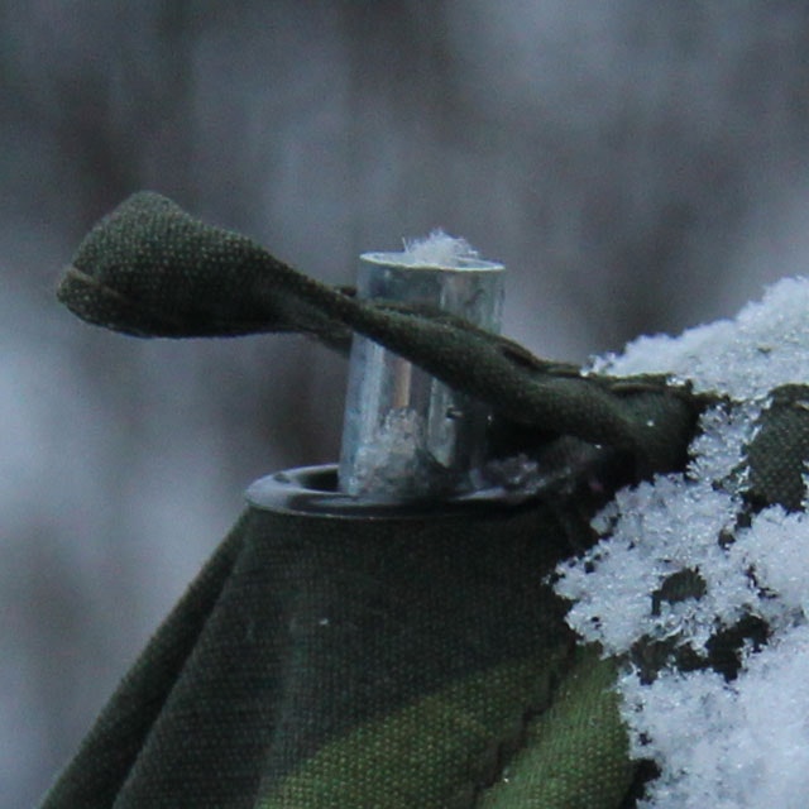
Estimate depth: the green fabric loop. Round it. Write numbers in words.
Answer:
Seventeen centimetres
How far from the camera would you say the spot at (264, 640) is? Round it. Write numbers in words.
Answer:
Nineteen centimetres
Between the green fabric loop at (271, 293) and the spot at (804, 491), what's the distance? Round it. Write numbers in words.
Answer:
Five centimetres
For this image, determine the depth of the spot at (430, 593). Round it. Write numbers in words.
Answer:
Eighteen centimetres
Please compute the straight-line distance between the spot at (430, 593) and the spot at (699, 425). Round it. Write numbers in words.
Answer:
Three centimetres
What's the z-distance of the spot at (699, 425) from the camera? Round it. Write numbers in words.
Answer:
Eighteen centimetres
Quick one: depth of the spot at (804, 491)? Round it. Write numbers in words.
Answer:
Eighteen centimetres
